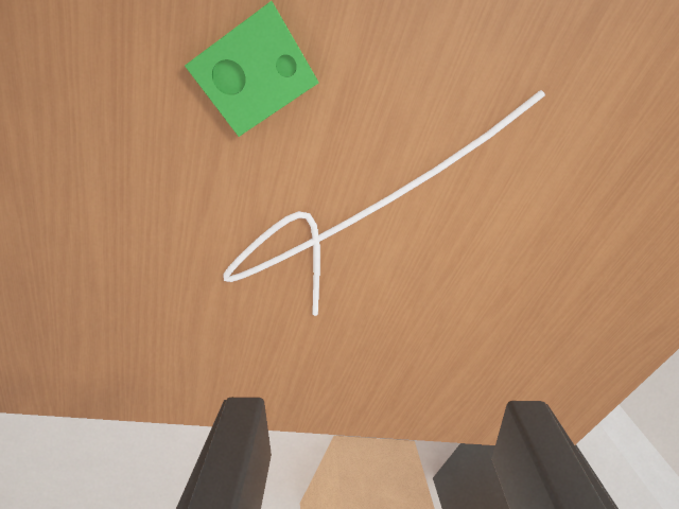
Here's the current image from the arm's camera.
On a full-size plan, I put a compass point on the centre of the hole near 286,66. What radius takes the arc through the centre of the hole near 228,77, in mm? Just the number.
38
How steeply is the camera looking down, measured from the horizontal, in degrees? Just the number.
56
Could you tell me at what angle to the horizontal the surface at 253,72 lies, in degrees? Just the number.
0
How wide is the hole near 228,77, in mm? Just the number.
21
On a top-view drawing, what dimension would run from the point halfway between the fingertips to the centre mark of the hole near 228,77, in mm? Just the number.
81
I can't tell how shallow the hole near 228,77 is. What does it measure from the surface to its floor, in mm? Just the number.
5
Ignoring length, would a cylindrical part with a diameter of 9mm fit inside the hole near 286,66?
yes
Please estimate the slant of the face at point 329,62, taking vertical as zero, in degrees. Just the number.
90
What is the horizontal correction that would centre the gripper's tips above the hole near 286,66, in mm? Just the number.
67
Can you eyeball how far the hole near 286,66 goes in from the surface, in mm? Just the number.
4
